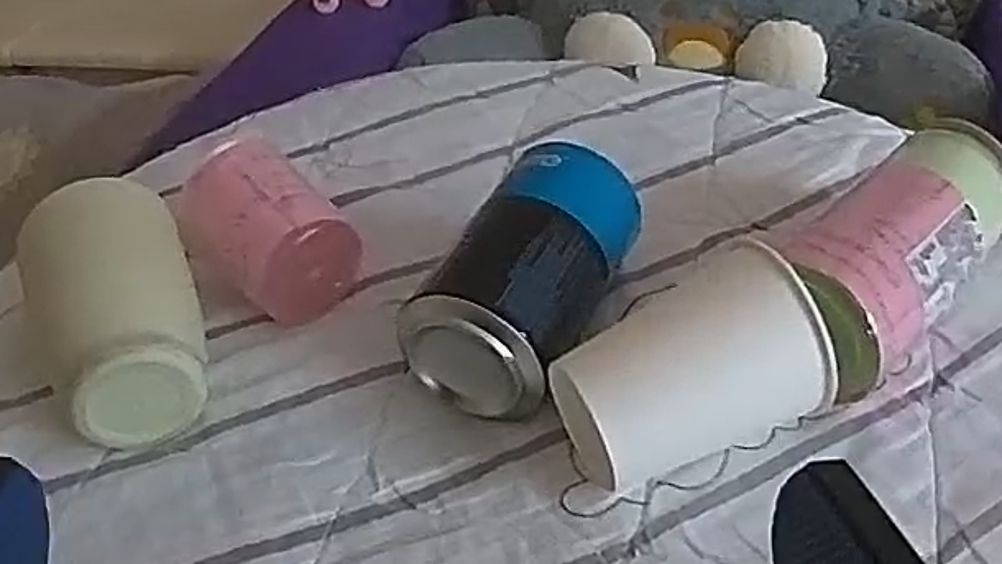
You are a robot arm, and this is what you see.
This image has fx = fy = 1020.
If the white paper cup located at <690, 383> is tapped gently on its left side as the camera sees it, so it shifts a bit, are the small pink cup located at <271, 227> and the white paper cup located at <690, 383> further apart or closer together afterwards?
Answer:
Further apart.
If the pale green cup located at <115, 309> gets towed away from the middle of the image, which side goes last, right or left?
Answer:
Right.
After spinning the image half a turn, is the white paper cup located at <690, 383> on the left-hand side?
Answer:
Yes.
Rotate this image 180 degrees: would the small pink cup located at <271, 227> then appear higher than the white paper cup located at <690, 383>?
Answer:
No.
